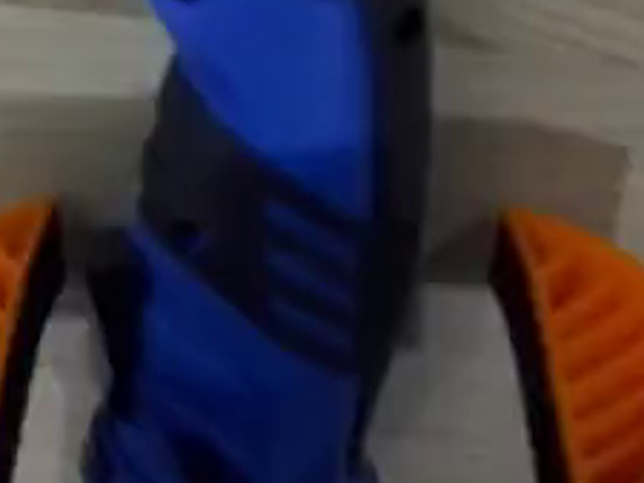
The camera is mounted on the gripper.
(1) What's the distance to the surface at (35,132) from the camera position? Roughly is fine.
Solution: It's about 19 cm away.
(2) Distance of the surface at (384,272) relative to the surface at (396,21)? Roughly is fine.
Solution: I'd say 4 cm.
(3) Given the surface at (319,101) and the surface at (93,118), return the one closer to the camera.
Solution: The surface at (319,101), it seems.
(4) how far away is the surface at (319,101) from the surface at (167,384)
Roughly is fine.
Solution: About 6 cm, straight-line.
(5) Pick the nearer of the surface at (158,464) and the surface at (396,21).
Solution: The surface at (396,21) is nearer the lens.
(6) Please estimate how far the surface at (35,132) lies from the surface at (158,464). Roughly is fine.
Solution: Straight line: 6 cm.
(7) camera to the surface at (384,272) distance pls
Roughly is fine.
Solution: 17 cm from the camera.
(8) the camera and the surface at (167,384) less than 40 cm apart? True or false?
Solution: true
